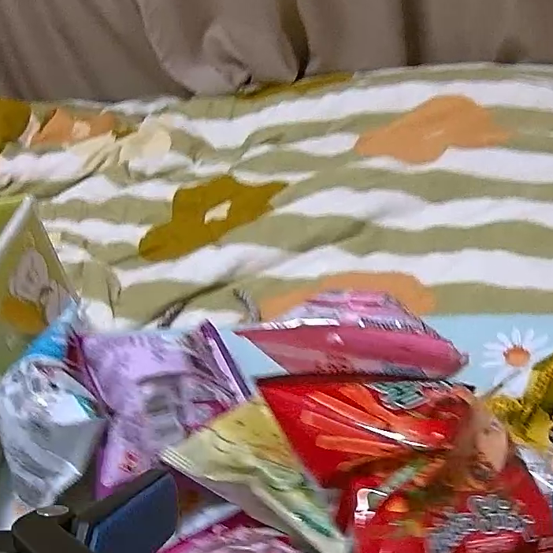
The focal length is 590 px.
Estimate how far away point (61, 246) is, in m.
0.910
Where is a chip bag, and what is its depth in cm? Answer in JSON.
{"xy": [336, 333], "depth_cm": 32.4}
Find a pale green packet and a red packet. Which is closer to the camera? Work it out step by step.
Pale green packet: pixel (240, 458), depth ≈ 28.1 cm
Red packet: pixel (341, 425), depth ≈ 23.5 cm
Compare the depths: 23.5 < 28.1
Closer to the camera: red packet
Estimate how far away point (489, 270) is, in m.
0.741
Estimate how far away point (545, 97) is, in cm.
104.1
